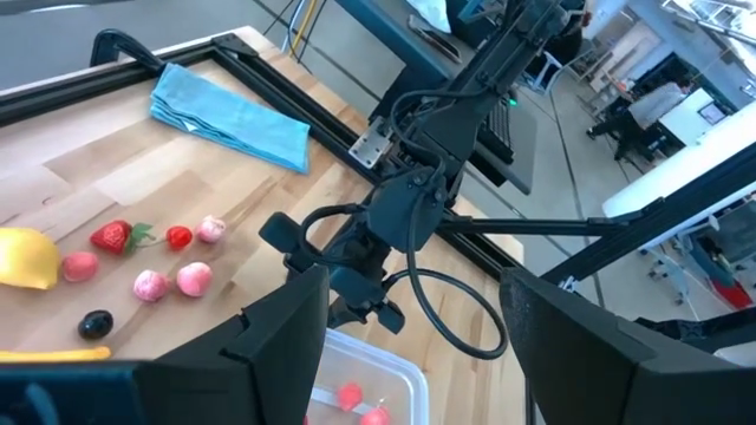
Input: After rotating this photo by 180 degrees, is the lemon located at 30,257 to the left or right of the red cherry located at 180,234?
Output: right
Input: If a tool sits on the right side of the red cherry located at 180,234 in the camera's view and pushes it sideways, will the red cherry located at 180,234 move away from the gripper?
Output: yes
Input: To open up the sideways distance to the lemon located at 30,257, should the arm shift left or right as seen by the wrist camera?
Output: right
